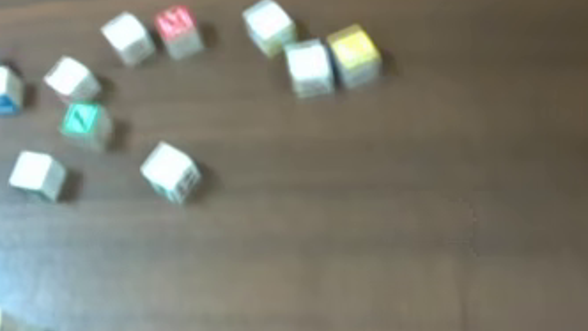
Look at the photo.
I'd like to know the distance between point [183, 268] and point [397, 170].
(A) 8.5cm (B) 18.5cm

B

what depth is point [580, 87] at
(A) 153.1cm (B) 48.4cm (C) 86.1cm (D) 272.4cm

B

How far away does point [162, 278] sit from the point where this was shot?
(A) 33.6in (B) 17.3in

B

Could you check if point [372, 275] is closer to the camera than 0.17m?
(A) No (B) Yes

A

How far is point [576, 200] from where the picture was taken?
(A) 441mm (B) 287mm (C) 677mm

A

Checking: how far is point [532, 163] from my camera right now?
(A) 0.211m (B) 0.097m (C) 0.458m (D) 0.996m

C

